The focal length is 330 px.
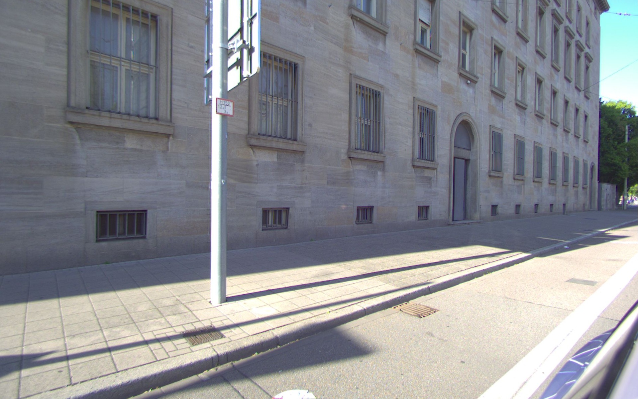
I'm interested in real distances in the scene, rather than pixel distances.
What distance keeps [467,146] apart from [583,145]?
68.6 feet

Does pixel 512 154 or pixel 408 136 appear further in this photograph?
pixel 512 154

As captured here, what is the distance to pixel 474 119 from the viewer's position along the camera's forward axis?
48.9ft

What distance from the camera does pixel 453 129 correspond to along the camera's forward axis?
545 inches

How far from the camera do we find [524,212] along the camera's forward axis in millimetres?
19320

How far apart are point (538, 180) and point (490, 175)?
7173 millimetres

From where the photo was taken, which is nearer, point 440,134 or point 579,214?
point 440,134

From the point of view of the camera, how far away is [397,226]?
1140 cm

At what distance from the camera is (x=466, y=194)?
15.6m

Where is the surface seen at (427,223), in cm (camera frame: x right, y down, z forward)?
(431, 102, 1259)

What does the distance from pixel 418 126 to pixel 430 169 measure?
168cm

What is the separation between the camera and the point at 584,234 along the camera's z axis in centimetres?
1263

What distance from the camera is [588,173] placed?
29.4 m

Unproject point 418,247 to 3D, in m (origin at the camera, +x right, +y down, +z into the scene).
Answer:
(2.68, 1.28, 8.48)

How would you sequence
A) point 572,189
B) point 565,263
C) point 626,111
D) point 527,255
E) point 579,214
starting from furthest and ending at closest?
point 626,111
point 572,189
point 579,214
point 527,255
point 565,263

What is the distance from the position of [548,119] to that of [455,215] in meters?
13.1

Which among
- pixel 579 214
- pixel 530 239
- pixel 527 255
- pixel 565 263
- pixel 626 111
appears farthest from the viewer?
pixel 626 111

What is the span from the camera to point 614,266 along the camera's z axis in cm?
712

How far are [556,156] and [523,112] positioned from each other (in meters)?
6.36

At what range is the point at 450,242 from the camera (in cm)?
935

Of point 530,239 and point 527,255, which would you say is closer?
point 527,255

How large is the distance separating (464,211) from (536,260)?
739 cm

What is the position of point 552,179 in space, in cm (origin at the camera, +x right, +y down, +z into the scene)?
(1636, -106, 2274)
